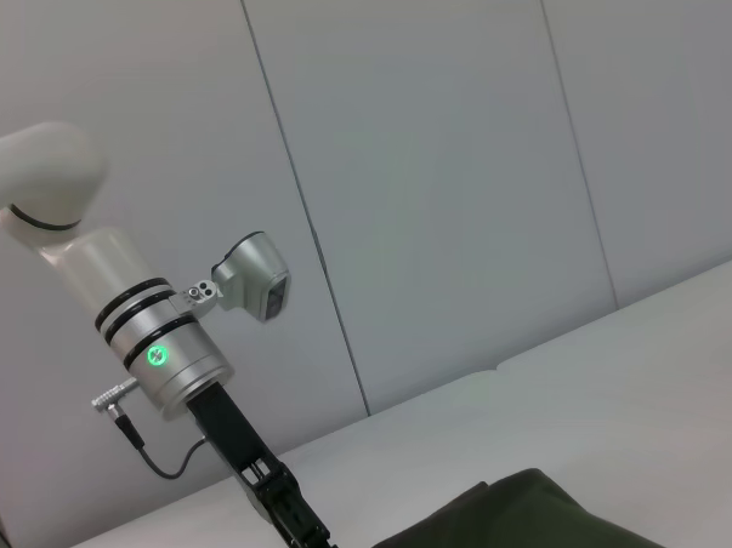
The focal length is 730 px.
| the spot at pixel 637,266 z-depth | 105 centimetres |
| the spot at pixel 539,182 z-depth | 99 centimetres |
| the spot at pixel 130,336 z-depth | 46 centimetres |
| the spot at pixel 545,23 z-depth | 99 centimetres |
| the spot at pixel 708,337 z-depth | 80 centimetres |
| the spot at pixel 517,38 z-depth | 98 centimetres |
